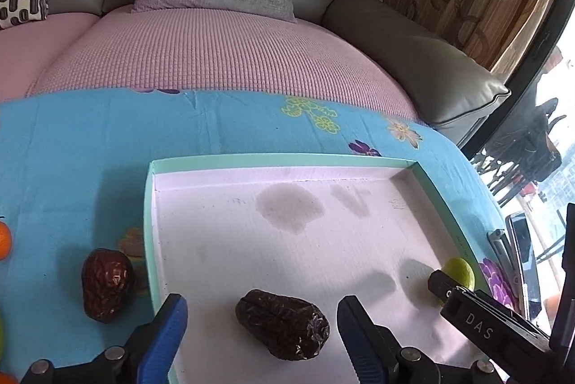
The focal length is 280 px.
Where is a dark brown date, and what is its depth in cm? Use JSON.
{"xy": [282, 330], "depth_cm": 14.1}
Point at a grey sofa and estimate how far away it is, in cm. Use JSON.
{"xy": [412, 52], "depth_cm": 49.5}
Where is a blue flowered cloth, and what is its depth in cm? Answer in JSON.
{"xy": [67, 160], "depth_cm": 19.7}
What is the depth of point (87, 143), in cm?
21.2
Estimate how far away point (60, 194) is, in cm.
18.0
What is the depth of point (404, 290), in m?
0.212
